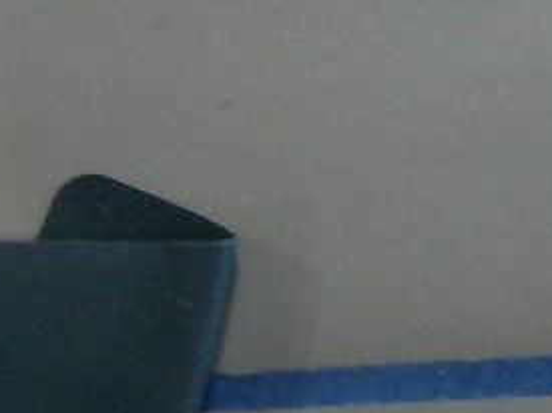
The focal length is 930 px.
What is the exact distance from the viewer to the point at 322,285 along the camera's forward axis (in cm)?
24.6

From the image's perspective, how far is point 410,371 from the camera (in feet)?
0.795

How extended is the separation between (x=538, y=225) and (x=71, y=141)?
12.6 cm

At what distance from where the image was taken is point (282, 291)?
24.8 centimetres

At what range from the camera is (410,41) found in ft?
0.787

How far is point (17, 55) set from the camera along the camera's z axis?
0.859 ft

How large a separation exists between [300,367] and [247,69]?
79mm

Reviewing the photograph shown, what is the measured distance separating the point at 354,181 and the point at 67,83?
8.2 cm

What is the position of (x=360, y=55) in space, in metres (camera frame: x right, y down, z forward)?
(0.022, -0.040, 0.243)

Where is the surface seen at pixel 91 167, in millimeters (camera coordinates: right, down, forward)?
(-49, -11, 258)

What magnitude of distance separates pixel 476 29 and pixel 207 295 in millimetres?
98

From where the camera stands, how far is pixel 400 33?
0.788 feet

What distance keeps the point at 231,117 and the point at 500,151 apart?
7.2 centimetres

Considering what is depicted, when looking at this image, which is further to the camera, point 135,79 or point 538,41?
point 135,79

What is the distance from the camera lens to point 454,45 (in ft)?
0.779

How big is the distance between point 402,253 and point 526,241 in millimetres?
32

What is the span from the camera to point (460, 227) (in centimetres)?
23.8

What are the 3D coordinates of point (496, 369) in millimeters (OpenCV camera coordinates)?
(56, 42, 238)

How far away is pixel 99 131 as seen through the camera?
0.257 meters
